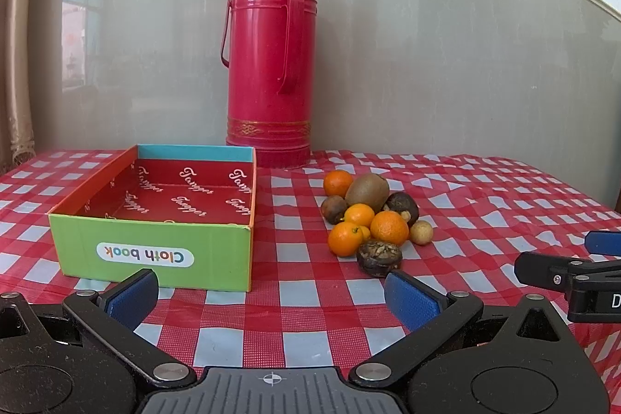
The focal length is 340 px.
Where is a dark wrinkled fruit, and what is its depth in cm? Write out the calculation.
Position in the image: (379, 258)
Opposite edges: (374, 277), (382, 241)
Size in the image = √((382 − 374)² + (277 − 241)²) = 37 px
True size ≈ 3.1 cm
Distance = focal length × true size / size in the image = 340 × 3.1 / 37 = 28.5 cm
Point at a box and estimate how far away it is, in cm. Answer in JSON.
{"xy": [174, 211], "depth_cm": 38.0}
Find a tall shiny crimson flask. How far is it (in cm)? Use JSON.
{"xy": [271, 10], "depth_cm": 46.5}
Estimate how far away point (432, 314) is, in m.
0.097
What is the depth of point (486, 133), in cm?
69.9
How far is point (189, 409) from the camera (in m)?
0.050
